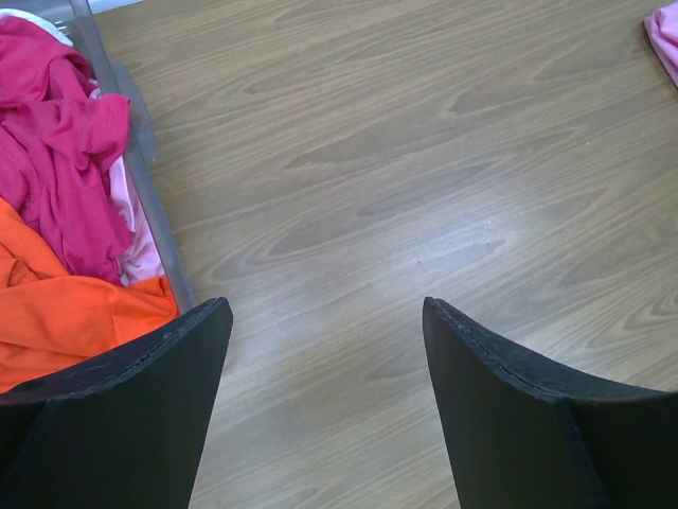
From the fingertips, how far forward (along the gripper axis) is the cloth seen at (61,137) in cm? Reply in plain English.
18.9 centimeters more.

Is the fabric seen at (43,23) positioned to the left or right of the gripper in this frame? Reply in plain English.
The answer is left.

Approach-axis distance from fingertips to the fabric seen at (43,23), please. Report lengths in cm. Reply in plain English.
I'd say 34.8 centimeters.

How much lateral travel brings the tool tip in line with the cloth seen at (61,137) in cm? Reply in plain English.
Approximately 20.7 centimeters to the left.

